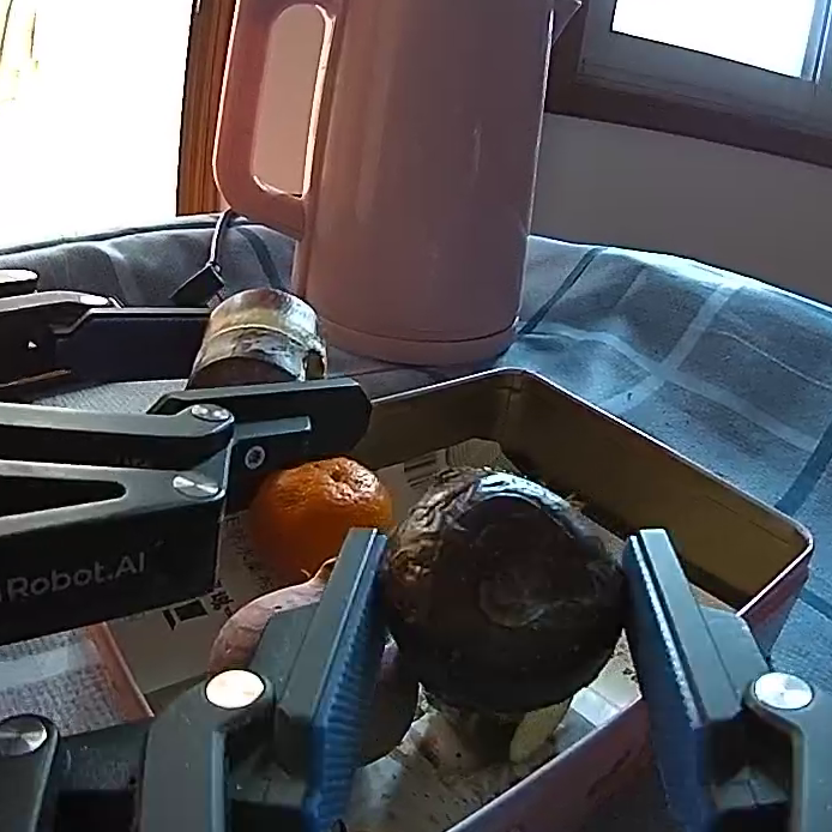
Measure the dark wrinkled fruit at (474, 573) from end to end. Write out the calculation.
True size ≈ 3.7 cm
Opposite edges: (412, 511), (585, 684)
Size in the image = √((585 − 412)² + (684 − 511)²) = 245 px
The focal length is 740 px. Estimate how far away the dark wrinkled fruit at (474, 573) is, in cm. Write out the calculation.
Depth = focal length × true size ÷ size in the image = 740 × 3.7 ÷ 245 = 11.2 cm
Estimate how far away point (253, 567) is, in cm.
23.0
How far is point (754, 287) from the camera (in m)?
0.449
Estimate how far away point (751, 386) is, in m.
0.390
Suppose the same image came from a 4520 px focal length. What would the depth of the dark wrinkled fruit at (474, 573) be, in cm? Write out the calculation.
Depth = focal length × true size ÷ size in the image = 4520 × 3.7 ÷ 245 = 68.3 cm
